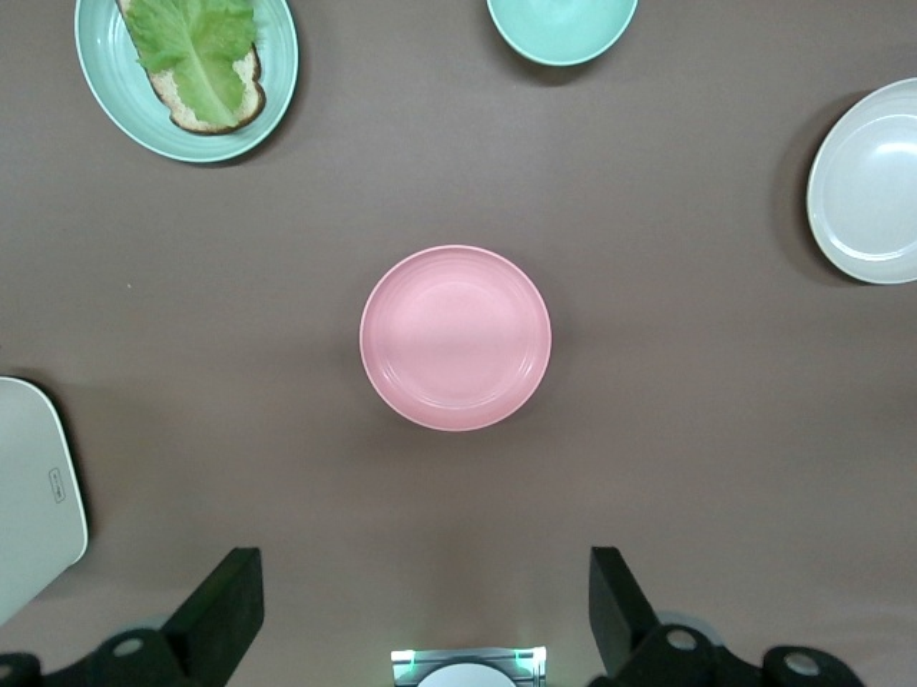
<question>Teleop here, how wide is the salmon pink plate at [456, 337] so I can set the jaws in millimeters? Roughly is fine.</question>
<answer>~198 mm.</answer>
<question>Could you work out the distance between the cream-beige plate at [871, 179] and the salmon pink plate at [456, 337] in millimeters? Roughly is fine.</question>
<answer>~452 mm.</answer>
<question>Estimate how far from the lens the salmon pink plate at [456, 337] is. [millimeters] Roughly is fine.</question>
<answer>~596 mm.</answer>
